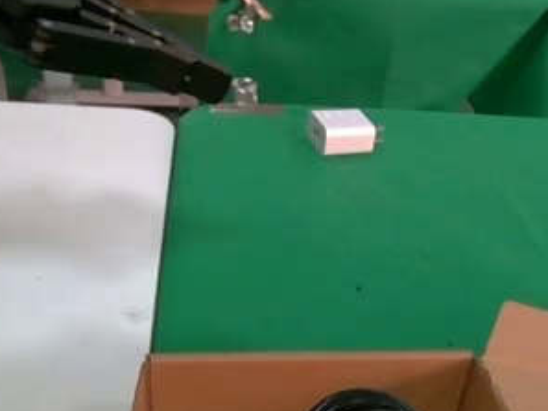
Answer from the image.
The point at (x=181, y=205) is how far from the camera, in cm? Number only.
60
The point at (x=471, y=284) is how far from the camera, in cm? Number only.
53
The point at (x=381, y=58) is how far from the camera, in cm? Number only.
123
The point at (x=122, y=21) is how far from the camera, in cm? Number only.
42
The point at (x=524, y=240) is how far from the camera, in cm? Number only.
59
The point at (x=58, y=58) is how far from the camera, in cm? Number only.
38
